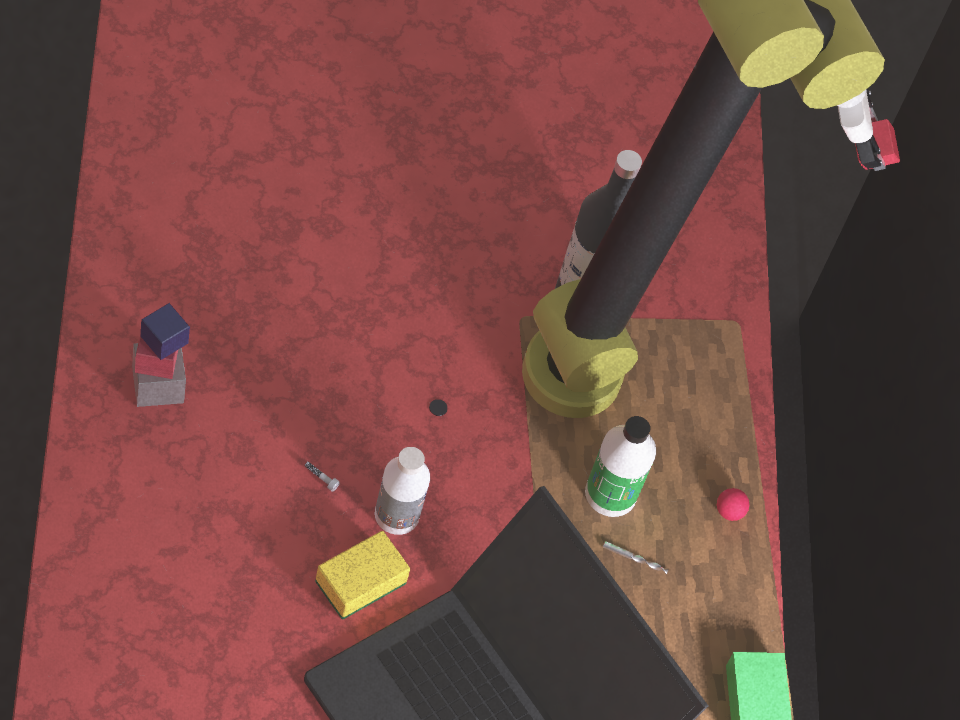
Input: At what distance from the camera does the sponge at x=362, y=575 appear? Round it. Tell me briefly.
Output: The sponge at x=362, y=575 sits about 3.0 metres away.
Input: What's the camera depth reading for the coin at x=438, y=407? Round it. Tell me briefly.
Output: Somewhere near 3.2 metres.
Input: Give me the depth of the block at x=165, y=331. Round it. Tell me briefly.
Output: That's 3.0 metres.
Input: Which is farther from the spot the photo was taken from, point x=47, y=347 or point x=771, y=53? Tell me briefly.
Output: Looks like point x=47, y=347.
